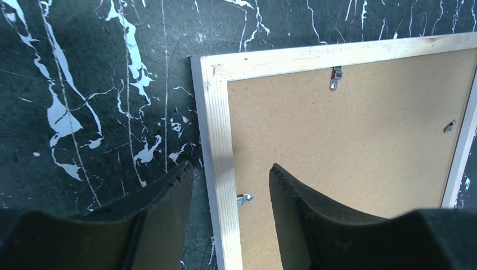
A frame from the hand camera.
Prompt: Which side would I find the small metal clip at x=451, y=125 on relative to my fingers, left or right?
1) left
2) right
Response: 2

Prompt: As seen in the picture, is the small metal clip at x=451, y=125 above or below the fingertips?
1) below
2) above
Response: 2

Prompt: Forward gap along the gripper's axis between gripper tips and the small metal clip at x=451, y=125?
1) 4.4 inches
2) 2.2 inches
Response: 1

